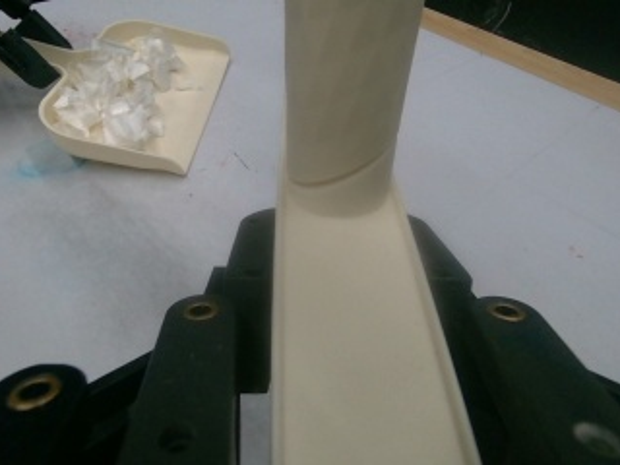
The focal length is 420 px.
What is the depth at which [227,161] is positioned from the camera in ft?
0.97

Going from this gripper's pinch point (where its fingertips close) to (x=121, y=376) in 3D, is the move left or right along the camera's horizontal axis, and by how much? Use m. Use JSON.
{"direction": "left", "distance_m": 0.036}

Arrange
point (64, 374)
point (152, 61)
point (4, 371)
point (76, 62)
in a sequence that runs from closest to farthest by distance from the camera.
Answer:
point (64, 374) → point (4, 371) → point (76, 62) → point (152, 61)

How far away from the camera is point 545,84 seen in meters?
0.39

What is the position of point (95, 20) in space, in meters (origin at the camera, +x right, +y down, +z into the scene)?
(-0.232, -0.230, 0.445)

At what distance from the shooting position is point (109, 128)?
290 millimetres

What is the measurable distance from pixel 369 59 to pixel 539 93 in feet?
1.22

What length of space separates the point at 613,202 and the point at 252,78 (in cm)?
29.4

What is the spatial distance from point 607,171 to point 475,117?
10.2cm

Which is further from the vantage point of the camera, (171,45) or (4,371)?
(171,45)

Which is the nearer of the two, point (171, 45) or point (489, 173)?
point (489, 173)

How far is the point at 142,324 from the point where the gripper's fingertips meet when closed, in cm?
13.7

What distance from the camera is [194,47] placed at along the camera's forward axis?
0.39 m

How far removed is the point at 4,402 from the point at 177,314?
0.03m

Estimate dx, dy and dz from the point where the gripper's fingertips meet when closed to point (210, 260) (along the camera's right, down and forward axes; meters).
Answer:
(-0.062, 0.009, 0.125)

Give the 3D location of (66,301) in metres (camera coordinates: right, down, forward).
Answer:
(-0.127, 0.036, 0.215)

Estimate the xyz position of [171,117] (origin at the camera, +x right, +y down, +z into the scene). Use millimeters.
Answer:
(-109, -91, 327)

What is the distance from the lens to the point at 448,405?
0.06m

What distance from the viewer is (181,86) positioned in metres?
0.35

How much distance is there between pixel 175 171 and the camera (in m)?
0.28

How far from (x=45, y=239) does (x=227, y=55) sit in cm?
24.2

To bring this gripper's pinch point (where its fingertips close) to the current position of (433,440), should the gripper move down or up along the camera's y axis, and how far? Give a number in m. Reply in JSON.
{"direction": "down", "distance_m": 0.023}

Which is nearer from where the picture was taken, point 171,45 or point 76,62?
point 76,62

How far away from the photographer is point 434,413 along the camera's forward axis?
0.06 meters

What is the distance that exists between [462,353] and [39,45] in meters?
0.37

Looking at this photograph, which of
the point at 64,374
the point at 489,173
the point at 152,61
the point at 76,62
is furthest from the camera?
the point at 152,61

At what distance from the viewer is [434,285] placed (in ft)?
0.27
